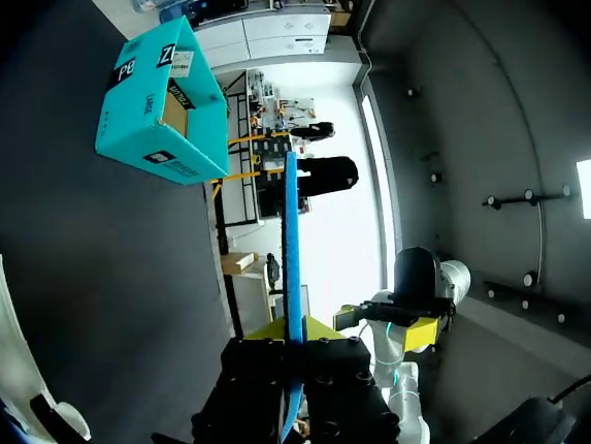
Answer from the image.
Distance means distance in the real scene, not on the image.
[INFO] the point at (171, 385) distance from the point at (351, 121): 12.5 feet
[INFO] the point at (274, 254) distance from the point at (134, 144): 9.6 feet
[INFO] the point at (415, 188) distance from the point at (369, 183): 2.4 feet
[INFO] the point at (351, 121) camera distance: 10.8 feet
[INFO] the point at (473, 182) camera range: 6.5 feet
